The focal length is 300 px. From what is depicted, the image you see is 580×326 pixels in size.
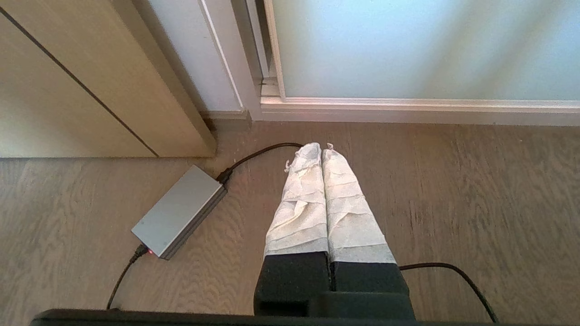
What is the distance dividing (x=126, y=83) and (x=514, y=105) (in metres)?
0.894

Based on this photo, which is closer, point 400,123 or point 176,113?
point 176,113

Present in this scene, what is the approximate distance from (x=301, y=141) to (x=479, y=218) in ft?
1.576

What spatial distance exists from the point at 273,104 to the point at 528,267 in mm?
718

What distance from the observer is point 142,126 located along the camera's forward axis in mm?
647

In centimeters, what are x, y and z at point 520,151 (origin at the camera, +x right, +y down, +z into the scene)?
(61.0, -4.4, 78.0)

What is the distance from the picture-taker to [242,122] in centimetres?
82.3

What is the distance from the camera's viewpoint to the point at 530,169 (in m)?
0.758

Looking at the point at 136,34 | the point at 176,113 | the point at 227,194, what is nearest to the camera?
the point at 136,34

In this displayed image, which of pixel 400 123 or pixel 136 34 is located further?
pixel 400 123

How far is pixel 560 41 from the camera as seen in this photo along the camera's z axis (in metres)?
0.583

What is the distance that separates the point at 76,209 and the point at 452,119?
104.1 centimetres

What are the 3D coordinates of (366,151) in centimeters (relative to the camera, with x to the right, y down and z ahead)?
(20.6, -4.2, 80.2)

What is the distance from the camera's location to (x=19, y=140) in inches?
28.49

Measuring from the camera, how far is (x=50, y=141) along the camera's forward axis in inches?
28.44

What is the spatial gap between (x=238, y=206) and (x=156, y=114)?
0.295m

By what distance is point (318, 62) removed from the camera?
2.201 ft

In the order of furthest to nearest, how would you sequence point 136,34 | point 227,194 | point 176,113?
point 227,194, point 176,113, point 136,34

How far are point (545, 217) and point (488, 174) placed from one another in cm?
15.3

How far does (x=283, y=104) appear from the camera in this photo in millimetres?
804

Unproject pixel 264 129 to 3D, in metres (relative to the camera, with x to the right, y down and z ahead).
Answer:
(-0.073, -0.108, 0.847)

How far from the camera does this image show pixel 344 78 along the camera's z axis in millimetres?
716

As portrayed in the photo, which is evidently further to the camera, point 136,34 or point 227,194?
point 227,194
